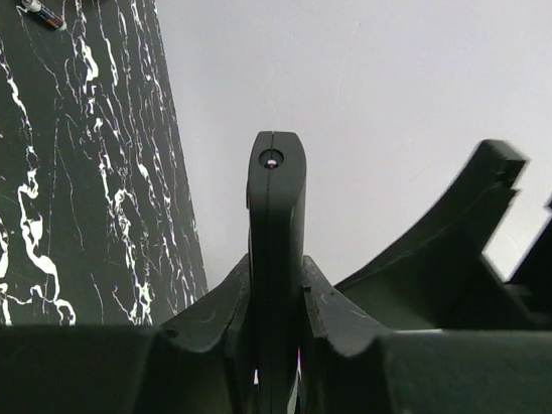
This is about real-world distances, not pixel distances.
Going straight from the spot at pixel x=65, y=148 to the spot at pixel x=531, y=91 covers 0.74 metres.
Looking through the camera, the spot at pixel x=406, y=274 is about 0.18 metres away.
From the look of it, the spot at pixel x=531, y=91 is 0.68 metres from the camera.
Relative to the camera, the spot at pixel x=270, y=401 sits at a depth of 0.11 metres.
The estimated depth of the spot at pixel x=320, y=71 from the camera is 0.70 metres.
